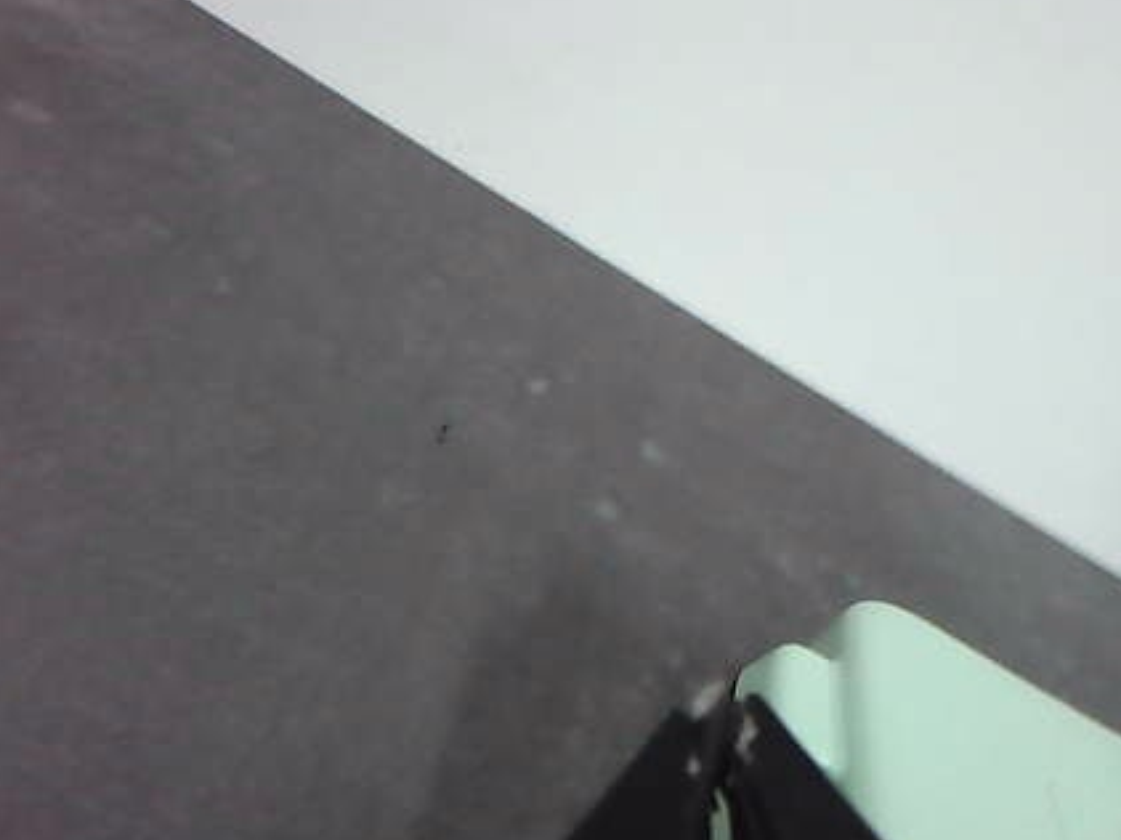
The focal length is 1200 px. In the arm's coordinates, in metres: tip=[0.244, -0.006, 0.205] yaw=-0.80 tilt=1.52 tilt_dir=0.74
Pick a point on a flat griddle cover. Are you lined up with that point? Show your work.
Flat griddle cover: at (1005, 833)
Where the gripper would land if lowered vertically: below the image
Error right in the image ≈ 0.146 m
Error up in the image ≈ 0.149 m
Image right, in the arm's axes = (cos(yaw), sin(yaw)) = (cos(-0.80), sin(-0.80)) = (0.697, -0.717)
Image up, in the arm's axes = (-sin(yaw), cos(yaw)) = (0.717, 0.697)
Move = error right * image right + error up * image up = 0.146 * (0.697, -0.717) + 0.149 * (0.717, 0.697) = (0.209, -0.001) m
Goal = tip + move = (0.244, -0.006) + (0.209, -0.001) = (0.453, -0.007) m
Length of the move = sqrt(0.209^2 + (-0.001)^2) = 0.209 m
Lined up (within 0.02 m)? 0.209 >= 0.02, so no
